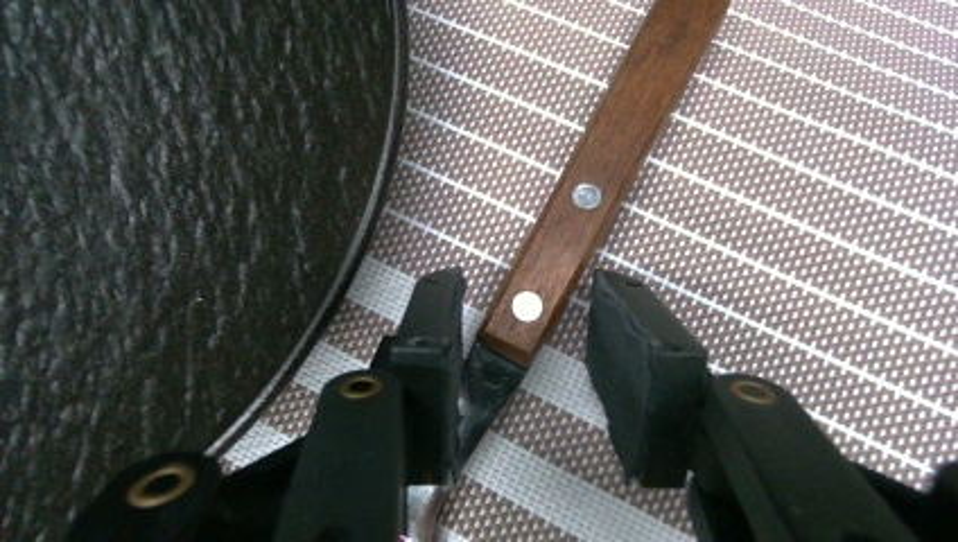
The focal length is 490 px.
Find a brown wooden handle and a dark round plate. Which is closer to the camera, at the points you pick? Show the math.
Brown wooden handle: pixel (676, 32), depth: about 9.5 cm
Dark round plate: pixel (202, 120), depth: about 11.9 cm
Compare the depths: 9.5 < 11.9
Closer to the camera: brown wooden handle
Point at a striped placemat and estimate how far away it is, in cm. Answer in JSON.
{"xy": [787, 231], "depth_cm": 11.4}
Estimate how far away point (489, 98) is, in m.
0.12
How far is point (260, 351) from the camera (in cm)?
9.7
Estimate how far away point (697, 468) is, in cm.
6.8
